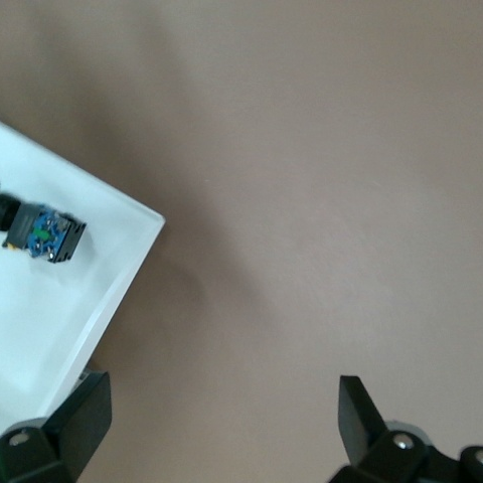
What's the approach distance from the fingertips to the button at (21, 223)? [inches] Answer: 5.4 in
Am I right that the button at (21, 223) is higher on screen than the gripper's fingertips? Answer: yes
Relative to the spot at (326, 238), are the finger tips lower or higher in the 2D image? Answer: lower
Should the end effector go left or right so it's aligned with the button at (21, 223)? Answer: left
